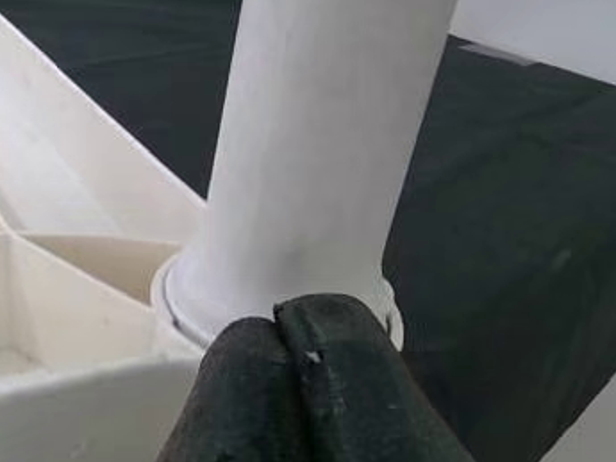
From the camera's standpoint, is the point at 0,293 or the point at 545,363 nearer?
the point at 0,293

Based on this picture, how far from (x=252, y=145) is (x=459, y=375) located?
0.450 ft

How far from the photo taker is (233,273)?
5.95 inches

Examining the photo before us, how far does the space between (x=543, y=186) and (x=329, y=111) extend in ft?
0.898

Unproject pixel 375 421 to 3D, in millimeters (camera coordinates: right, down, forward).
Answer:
(6, 17, 66)

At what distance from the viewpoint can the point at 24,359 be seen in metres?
0.173

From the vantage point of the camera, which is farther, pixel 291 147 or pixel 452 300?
pixel 452 300

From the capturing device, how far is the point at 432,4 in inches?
5.55

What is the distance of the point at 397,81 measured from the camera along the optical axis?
0.145m

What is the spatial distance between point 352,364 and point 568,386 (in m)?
0.307

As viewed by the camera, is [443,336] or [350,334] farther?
[443,336]

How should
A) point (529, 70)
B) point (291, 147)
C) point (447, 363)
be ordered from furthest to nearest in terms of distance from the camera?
1. point (529, 70)
2. point (447, 363)
3. point (291, 147)

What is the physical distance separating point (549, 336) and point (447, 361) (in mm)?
82

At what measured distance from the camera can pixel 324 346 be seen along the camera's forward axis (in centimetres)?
7.6

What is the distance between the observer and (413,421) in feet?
0.218

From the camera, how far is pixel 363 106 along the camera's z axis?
0.471 ft

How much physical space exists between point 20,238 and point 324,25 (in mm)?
92

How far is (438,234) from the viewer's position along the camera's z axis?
317 millimetres

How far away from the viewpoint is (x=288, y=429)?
0.219ft

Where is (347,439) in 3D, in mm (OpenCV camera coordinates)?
(3, 19, 64)

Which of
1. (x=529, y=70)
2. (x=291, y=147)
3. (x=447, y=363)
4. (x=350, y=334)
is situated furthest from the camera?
(x=529, y=70)

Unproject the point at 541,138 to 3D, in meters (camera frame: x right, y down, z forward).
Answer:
(0.139, -0.055, 0.454)

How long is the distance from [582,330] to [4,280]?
0.861 feet
